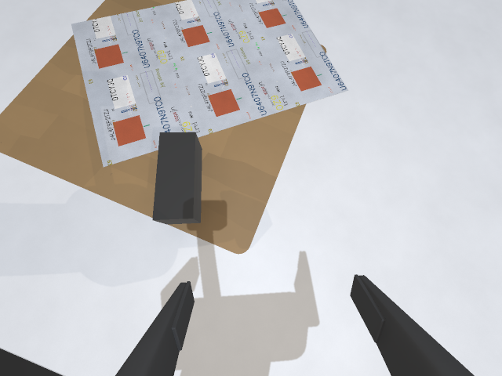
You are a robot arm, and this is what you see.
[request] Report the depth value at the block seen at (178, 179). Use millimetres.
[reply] Maybe 175 millimetres.
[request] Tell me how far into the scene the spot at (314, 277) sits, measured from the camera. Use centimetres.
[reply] The camera is 19.1 centimetres from the spot at (314, 277).
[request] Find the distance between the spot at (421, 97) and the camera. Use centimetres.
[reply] The spot at (421, 97) sits about 25.8 centimetres away.
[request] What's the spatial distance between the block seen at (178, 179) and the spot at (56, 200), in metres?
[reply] I get 0.132 metres.
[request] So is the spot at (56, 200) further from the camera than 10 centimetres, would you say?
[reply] yes
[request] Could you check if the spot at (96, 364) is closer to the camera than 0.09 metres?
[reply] no
